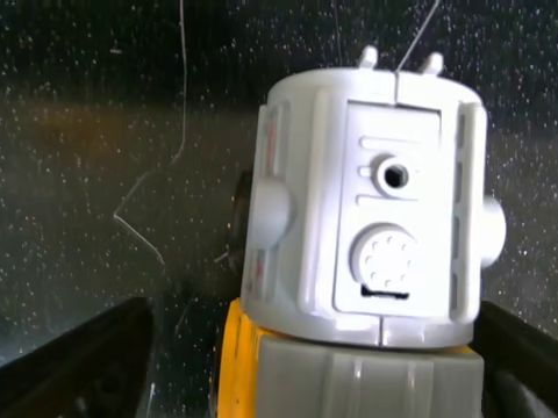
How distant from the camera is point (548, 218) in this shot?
0.471 feet

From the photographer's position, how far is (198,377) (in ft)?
0.418

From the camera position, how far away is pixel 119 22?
5.62 inches

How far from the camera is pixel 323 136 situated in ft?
0.229

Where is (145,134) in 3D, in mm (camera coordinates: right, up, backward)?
(-48, 27, -138)

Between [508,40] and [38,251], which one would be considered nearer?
[38,251]

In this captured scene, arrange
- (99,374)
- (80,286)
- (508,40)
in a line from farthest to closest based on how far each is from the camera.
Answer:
(508,40) → (80,286) → (99,374)

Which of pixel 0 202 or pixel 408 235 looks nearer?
pixel 408 235

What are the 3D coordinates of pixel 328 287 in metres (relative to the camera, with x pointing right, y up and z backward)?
(0.009, -0.014, -0.067)

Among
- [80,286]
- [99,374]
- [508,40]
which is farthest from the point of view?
[508,40]

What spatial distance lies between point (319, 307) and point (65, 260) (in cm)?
10.3

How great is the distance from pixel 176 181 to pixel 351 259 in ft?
0.287

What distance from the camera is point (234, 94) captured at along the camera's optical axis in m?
0.142

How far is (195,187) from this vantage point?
137 millimetres

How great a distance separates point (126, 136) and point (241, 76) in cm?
4.8

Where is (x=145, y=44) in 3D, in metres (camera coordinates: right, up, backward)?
(-0.050, 0.062, -0.142)

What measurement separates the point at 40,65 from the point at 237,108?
7.4cm

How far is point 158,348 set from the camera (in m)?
0.081

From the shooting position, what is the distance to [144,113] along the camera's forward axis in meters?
0.139

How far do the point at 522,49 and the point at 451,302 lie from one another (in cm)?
13.7

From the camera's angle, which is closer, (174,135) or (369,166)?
(369,166)

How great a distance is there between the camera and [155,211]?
135 mm

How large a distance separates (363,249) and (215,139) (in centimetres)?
8.9
